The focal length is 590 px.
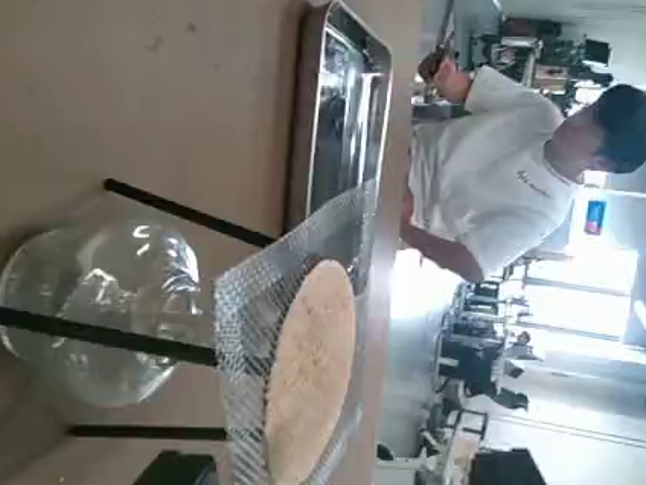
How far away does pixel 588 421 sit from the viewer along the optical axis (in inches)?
213.97

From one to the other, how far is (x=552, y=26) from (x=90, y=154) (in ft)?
21.580

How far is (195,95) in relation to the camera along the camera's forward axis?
347 mm

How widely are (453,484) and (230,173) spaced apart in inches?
95.30

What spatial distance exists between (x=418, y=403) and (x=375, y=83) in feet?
16.268

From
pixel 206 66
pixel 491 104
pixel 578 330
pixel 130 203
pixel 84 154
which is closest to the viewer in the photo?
pixel 84 154

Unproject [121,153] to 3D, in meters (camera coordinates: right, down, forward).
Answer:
(-0.095, -0.042, 0.294)

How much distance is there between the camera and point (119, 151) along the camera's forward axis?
0.294 metres

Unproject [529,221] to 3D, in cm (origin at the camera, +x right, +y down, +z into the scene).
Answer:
(53.8, -5.4, 149.3)

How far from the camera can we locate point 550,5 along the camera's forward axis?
5.530 metres

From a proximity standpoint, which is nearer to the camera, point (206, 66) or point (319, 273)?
point (319, 273)

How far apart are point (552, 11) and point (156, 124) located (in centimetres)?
620.2

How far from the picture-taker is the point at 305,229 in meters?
0.190

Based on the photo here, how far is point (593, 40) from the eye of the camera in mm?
5778

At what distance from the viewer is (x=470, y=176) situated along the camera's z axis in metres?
1.581

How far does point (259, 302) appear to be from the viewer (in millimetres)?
165

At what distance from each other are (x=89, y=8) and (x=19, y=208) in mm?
91

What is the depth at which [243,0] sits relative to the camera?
382 mm

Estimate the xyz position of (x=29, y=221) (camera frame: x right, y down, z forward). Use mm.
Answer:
(-117, -8, 249)

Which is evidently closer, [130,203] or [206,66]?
[130,203]

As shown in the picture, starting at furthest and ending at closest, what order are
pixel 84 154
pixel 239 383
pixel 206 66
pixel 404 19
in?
pixel 404 19 > pixel 206 66 > pixel 84 154 > pixel 239 383

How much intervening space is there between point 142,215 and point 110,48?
8.1 centimetres

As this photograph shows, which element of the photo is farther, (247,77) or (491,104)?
(491,104)
